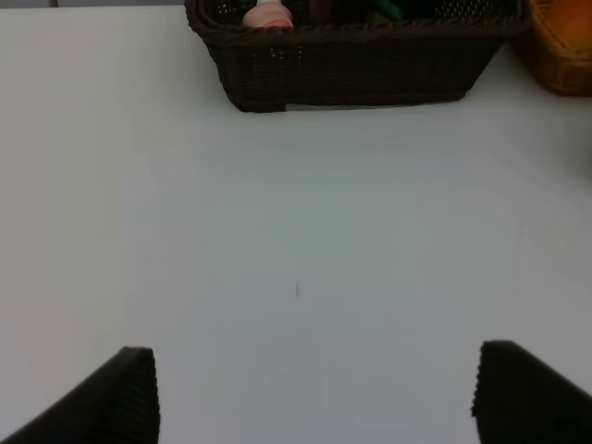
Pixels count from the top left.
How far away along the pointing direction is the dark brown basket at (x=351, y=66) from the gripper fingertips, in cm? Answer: 42 cm
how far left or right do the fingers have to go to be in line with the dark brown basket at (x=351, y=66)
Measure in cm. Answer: right 4 cm
